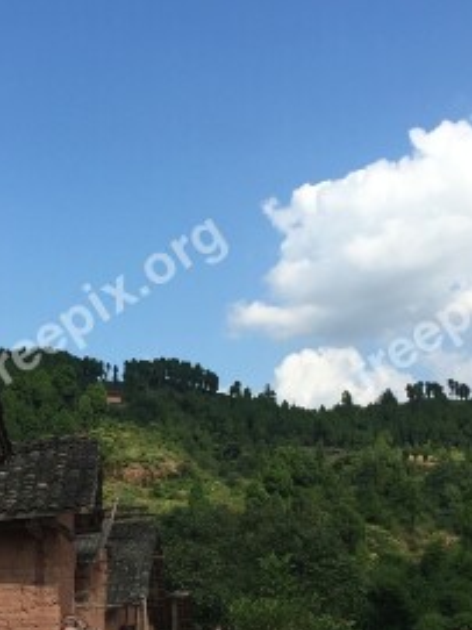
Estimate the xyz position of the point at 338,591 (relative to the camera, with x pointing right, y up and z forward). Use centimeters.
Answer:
(333, -901, 3429)

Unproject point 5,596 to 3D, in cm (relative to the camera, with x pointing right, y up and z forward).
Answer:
(-359, -440, 1616)

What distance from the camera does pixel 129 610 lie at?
1238 inches

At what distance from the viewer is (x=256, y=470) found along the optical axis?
77.2 meters

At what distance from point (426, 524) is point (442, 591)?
1239 inches

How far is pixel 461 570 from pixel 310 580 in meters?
4.88

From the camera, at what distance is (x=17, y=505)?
53.0 ft

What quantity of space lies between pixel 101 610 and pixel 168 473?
48704 millimetres

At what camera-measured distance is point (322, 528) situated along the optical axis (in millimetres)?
37672

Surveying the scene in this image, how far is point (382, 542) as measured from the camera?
54719mm

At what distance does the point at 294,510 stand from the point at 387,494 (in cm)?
2469

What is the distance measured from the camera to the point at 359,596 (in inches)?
1335

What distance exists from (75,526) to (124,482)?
50.2m

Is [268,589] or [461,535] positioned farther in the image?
[461,535]

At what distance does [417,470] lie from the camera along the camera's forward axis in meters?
80.3

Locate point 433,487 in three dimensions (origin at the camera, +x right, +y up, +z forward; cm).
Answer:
(1367, -1199, 7408)

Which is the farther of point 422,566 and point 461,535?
point 461,535

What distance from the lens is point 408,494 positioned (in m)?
65.9

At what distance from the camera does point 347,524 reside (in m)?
44.9

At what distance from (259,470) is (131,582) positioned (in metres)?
42.6
